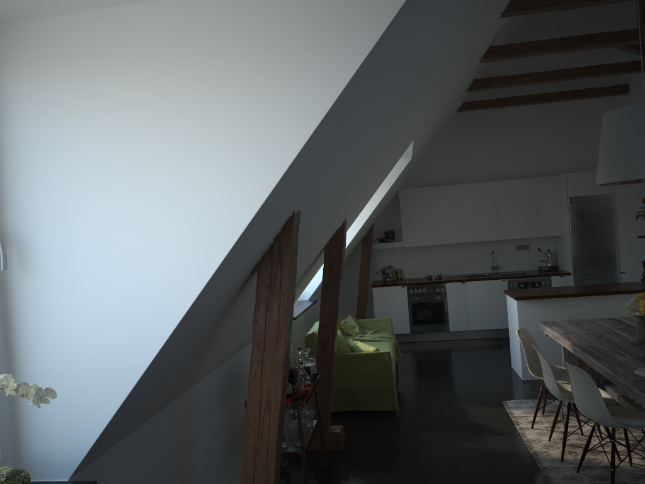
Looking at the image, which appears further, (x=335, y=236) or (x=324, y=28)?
(x=335, y=236)

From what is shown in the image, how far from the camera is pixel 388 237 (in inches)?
354

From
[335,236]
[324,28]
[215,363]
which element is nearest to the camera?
[324,28]

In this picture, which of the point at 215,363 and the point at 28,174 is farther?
the point at 215,363

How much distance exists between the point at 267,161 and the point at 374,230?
24.7 ft

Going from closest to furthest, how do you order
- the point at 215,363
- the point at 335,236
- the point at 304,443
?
1. the point at 215,363
2. the point at 304,443
3. the point at 335,236

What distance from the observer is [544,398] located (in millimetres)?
4890

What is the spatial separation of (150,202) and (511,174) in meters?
7.98

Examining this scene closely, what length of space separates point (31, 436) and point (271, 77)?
153 cm

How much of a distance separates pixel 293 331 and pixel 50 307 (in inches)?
162

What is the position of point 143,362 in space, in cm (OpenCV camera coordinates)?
(-62, 42, 193)

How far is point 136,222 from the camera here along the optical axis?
193cm

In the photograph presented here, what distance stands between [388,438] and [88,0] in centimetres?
398

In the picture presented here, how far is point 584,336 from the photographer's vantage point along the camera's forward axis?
441cm

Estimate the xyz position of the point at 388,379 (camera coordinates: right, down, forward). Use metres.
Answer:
(0.62, 1.30, 5.26)

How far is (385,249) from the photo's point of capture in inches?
365

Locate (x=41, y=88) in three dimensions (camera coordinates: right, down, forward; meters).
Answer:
(-0.99, -0.54, 1.97)

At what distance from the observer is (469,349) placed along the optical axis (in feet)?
25.5

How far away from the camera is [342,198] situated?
3557mm

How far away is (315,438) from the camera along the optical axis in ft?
14.9

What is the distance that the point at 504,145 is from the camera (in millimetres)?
8964

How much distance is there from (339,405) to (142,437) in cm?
307

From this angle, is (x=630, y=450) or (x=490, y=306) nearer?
(x=630, y=450)
